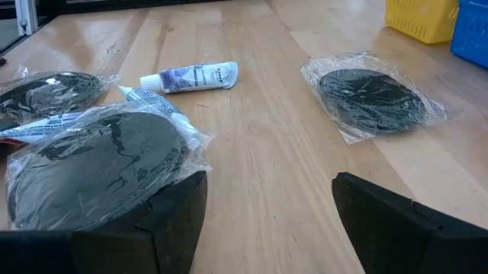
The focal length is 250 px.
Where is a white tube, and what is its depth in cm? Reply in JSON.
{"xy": [207, 76], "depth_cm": 25.3}
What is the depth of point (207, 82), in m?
0.253
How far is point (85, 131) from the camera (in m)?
0.166
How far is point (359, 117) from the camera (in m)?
0.205
